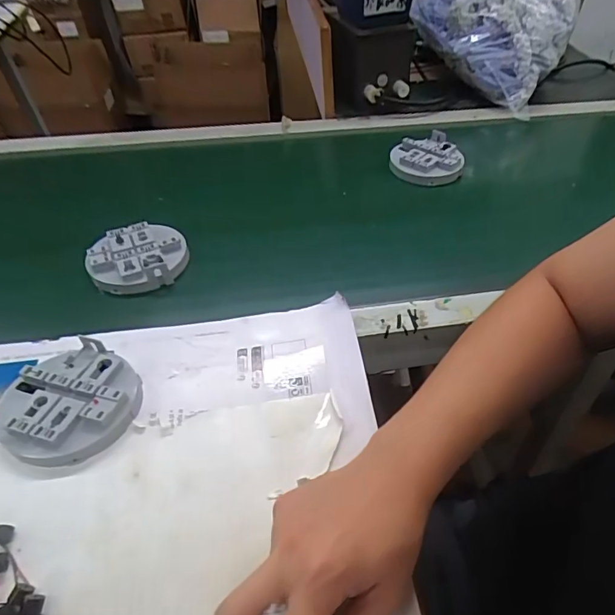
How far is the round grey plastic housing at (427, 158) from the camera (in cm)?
67.7
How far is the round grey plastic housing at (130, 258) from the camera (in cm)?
52.2
